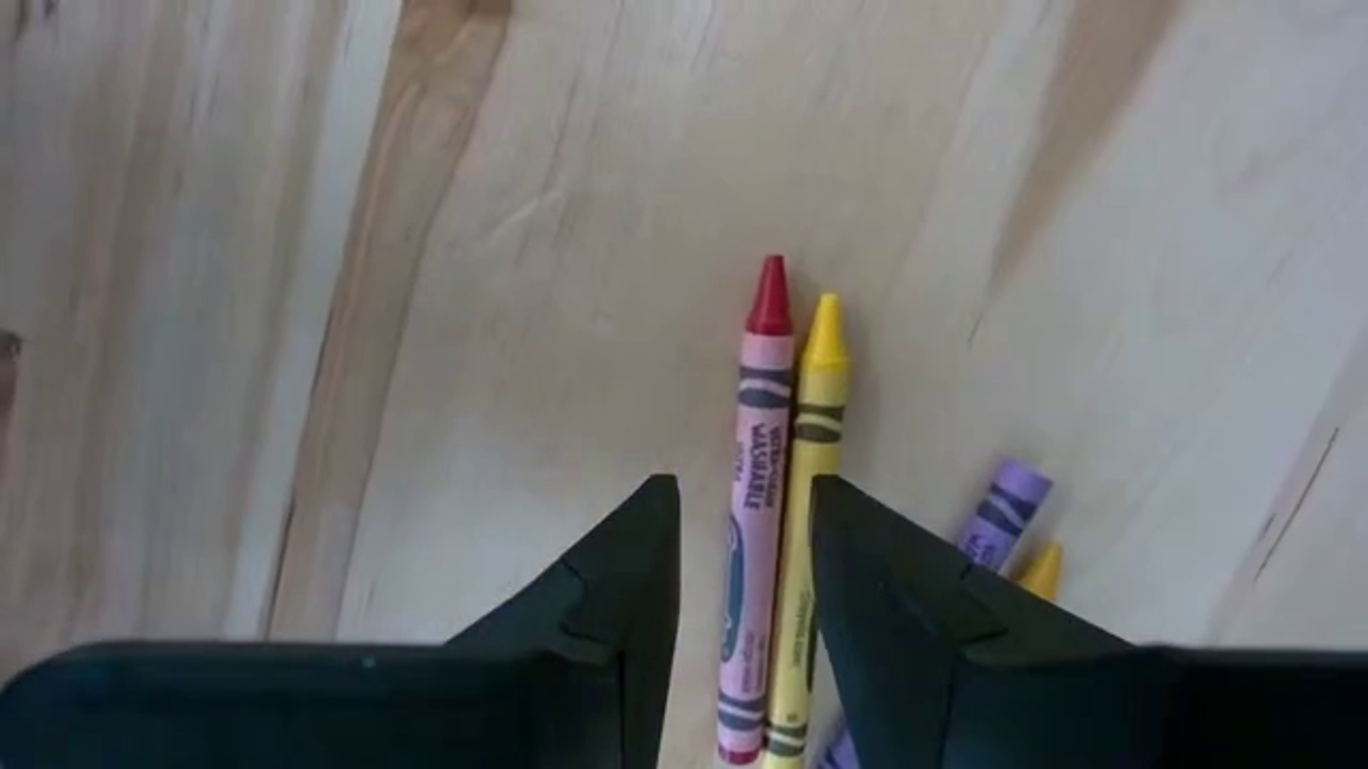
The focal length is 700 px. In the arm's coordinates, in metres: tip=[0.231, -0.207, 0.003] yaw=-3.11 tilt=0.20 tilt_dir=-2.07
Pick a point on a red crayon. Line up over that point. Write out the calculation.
Red crayon: pixel (759, 430)
Where the gripper would land: (745, 498)
Gap right in the picture ~ 0.002 m
Gap up in the picture ~ 0.012 m
Picture right, in the arm's axes = (cos(yaw), sin(yaw)) = (cos(-3.11), sin(-3.11)) = (-1.000, -0.032)
Picture up, in the arm's axes = (-sin(yaw), cos(yaw)) = (0.032, -1.000)
Move = gap right * picture right + gap up * picture up = 0.002 * (-1.000, -0.032) + 0.012 * (0.032, -1.000) = (-0.002, -0.012) m
Target = tip + move = (0.231, -0.207) + (-0.002, -0.012) = (0.229, -0.219) m
Length of the move = sqrt((-0.002)**2 + (-0.012)**2) = 0.012 m
Lined up already (within 0.02 m)? 0.012 < 0.02, so yes
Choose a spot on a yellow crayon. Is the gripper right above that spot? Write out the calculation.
Yellow crayon: pixel (811, 451)
Where the gripper would land: (745, 498)
Gap right in the picture ~ 0.011 m
Gap up in the picture ~ 0.008 m
Picture right, in the arm's axes = (cos(yaw), sin(yaw)) = (cos(-3.11), sin(-3.11)) = (-1.000, -0.032)
Picture up, in the arm's axes = (-sin(yaw), cos(yaw)) = (0.032, -1.000)
Move = gap right * picture right + gap up * picture up = 0.011 * (-1.000, -0.032) + 0.008 * (0.032, -1.000) = (-0.011, -0.008) m
Target = tip + move = (0.231, -0.207) + (-0.011, -0.008) = (0.220, -0.215) m
Length of the move = sqrt((-0.011)**2 + (-0.008)**2) = 0.014 m
Lined up (within 0.02 m)? 0.014 < 0.02, so yes
